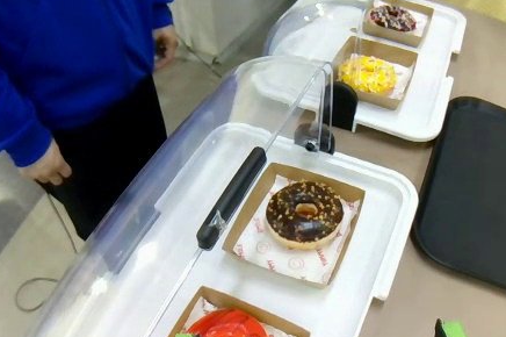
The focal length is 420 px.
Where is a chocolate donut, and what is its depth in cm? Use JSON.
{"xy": [305, 210], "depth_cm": 50.8}
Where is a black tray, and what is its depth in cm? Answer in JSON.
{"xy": [501, 219], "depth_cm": 53.3}
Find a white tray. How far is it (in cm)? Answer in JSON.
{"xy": [331, 312], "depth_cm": 45.6}
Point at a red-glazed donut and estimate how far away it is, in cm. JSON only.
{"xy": [225, 327], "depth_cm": 41.1}
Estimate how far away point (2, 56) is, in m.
0.520
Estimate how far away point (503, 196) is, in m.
0.554
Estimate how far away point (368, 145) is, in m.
0.607
